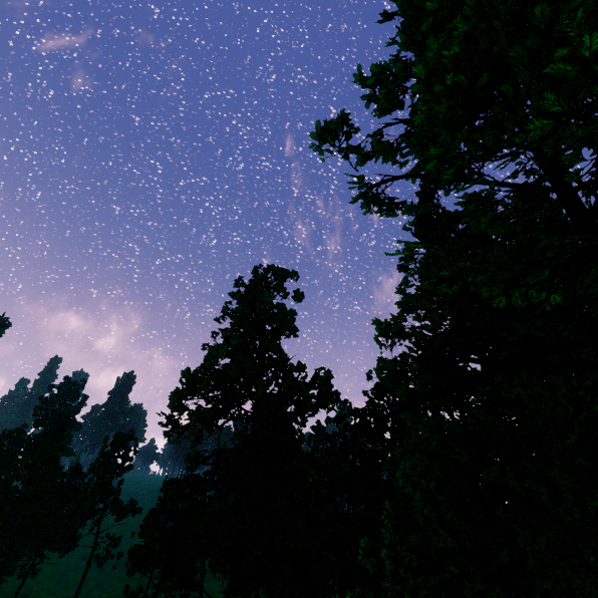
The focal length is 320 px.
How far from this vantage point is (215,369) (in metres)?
32.3

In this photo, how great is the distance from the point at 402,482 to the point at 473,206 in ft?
29.8

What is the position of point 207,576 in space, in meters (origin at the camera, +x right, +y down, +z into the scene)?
(-20.36, 61.64, 69.74)

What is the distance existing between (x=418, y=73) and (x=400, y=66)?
31.3 feet

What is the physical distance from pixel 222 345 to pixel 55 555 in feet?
260

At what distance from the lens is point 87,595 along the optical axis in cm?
6133

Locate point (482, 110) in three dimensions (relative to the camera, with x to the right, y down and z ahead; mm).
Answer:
(6244, -6385, 11078)

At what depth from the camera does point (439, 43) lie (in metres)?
6.68

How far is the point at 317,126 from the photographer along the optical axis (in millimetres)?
11509

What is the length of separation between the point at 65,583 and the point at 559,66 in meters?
99.9

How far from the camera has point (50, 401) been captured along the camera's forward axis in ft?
231

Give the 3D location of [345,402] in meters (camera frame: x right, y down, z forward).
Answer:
(4.57, 10.28, 31.24)

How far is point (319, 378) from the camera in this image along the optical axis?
35.4 m

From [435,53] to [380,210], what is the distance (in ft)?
18.1

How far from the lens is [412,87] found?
7.28 meters

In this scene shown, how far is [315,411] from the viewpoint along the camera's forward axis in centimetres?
3996

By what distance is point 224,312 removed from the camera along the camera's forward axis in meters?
42.4

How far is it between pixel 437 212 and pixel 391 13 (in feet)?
35.8
